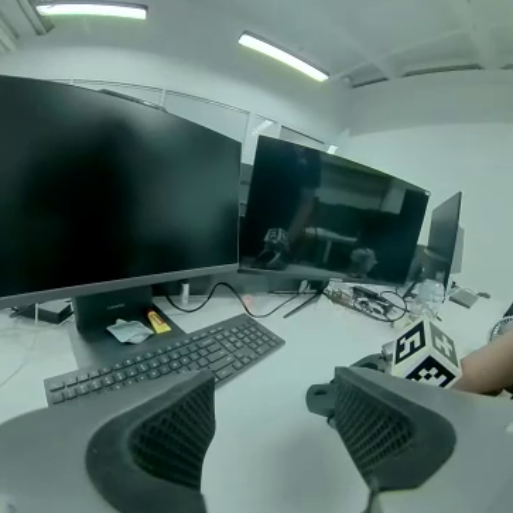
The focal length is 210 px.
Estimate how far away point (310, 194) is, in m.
0.56
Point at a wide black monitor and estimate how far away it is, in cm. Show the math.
Location: (324, 218)
Edges: (320, 280), (345, 160)
Size in the image = sqrt((345 - 320)**2 + (280 - 160)**2) = 123 px
Real size ~ 36.3 cm
Distance = focal length * real size / size in the image = 210 * 36.3 / 123 = 62.0 cm
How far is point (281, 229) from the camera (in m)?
0.57
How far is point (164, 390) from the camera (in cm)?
7.7
